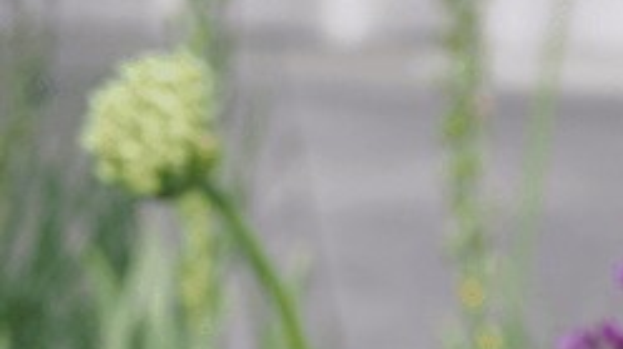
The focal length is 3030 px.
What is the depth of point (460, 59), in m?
1.30
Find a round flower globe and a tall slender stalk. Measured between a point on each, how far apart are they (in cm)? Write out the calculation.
Round flower globe: pixel (154, 126), depth: about 94.0 cm
Tall slender stalk: pixel (277, 300), depth: about 86.9 cm
Offset across the image: about 7.3 cm
Depth offset = 94.0 - 86.9 = 7.1 cm
Distance = sqrt(offset across the image^2 + depth offset^2) = sqrt(7.3^2 + 7.1^2) = 10.2 cm
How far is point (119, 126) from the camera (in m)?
0.94
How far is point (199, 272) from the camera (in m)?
1.41
